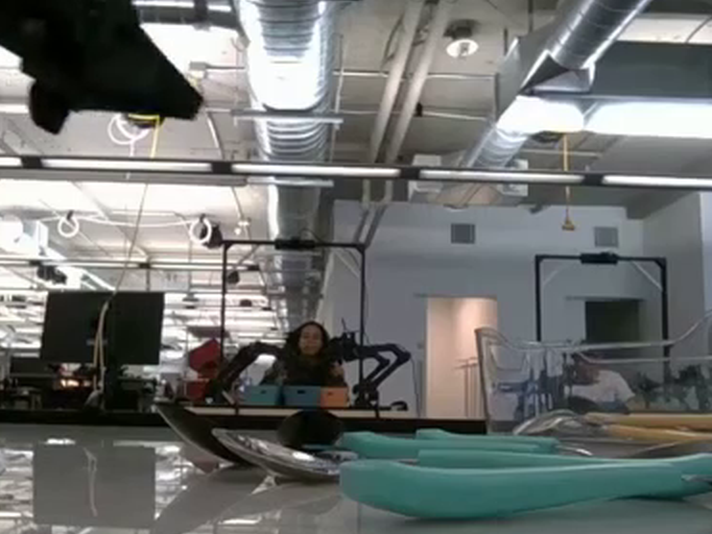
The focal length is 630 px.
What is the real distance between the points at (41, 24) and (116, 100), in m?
0.060
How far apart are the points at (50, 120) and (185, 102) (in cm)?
10.6
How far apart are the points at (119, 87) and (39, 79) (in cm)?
8.5
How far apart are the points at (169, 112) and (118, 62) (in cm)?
4.6
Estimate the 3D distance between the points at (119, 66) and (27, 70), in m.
0.062
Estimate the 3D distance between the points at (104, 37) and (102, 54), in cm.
1.3
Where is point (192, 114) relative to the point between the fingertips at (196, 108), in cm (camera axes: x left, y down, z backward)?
0.3, 0.3, -0.1
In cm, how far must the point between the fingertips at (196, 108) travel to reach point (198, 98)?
0.9
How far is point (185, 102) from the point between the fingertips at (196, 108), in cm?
1.4
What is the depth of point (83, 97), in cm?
38.9
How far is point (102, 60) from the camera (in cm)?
36.0
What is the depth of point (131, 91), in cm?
37.8
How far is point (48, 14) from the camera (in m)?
0.313
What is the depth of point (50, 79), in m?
0.392
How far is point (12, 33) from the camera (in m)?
0.352
